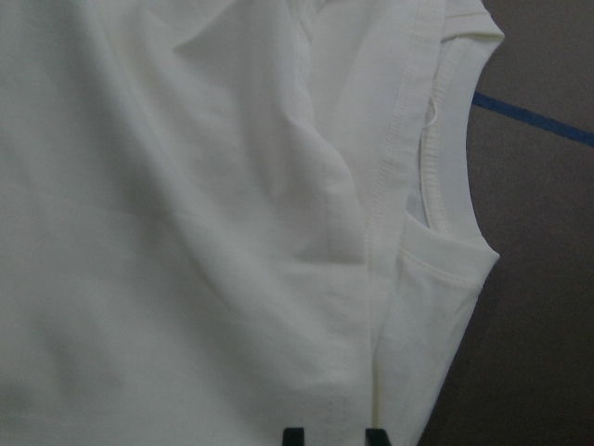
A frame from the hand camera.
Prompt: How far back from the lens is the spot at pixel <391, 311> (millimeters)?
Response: I'd say 217 millimeters.

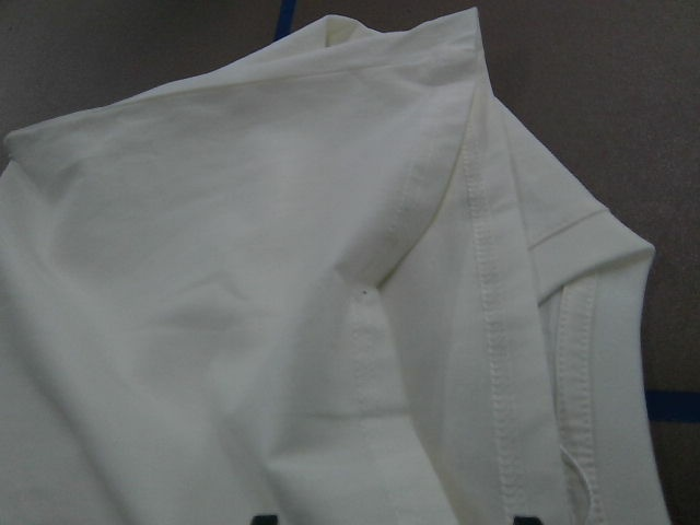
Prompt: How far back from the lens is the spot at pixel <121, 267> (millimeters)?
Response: I'd say 264 millimeters.

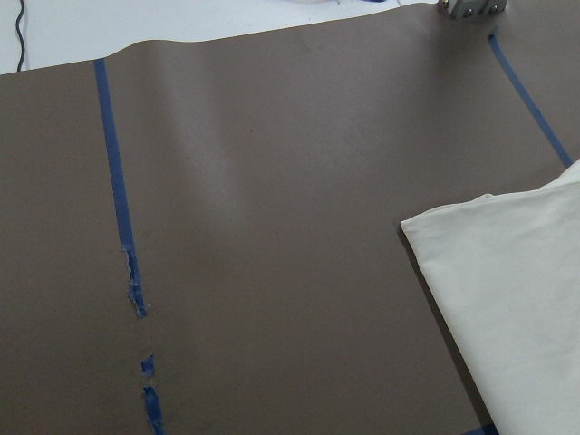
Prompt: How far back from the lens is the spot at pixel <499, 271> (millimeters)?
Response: I'd say 341 millimeters.

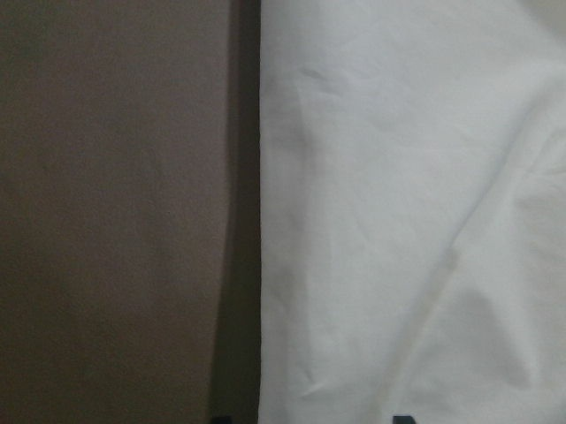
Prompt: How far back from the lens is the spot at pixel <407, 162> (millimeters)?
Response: I'd say 203 millimeters.

